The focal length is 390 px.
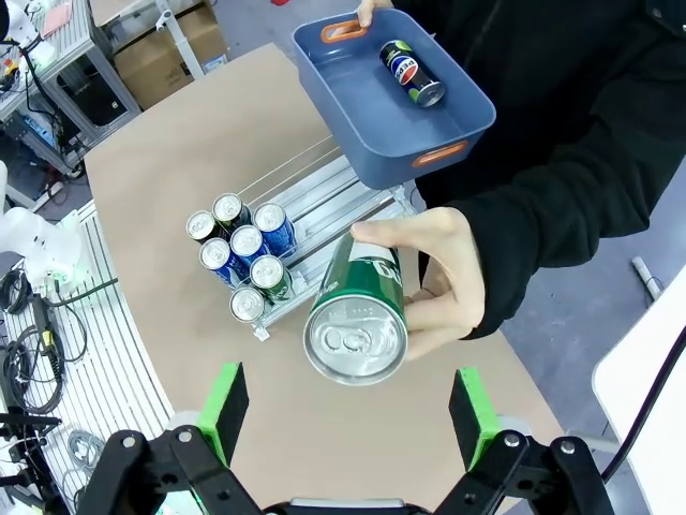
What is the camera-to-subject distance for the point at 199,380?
0.666 m

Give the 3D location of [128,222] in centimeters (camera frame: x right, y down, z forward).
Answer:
(-47.9, -10.3, 77.1)

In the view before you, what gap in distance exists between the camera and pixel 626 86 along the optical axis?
370 mm

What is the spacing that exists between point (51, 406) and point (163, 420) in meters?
0.367

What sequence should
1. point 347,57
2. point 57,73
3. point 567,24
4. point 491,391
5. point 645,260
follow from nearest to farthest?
point 567,24
point 347,57
point 491,391
point 57,73
point 645,260

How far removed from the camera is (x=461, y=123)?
531mm

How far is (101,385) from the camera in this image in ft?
2.619

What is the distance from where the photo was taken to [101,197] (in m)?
0.795

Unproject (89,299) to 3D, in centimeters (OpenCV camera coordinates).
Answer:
(-66.2, 8.3, 86.0)

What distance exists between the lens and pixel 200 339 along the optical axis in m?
0.688

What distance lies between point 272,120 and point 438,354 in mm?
609

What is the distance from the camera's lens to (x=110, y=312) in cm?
84.7

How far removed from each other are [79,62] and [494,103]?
7.650 ft

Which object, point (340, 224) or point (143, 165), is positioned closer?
point (340, 224)

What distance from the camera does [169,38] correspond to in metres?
1.654

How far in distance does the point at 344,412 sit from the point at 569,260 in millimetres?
445

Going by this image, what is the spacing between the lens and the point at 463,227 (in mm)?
287

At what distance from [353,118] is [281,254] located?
277 millimetres

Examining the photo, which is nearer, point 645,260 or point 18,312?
point 18,312

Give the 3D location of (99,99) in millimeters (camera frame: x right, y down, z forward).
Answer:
(-1358, -948, 1708)

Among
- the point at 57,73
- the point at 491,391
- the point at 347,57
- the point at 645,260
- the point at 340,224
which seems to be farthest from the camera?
the point at 645,260

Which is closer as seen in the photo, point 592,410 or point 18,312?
point 18,312

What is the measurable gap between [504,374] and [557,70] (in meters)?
0.517
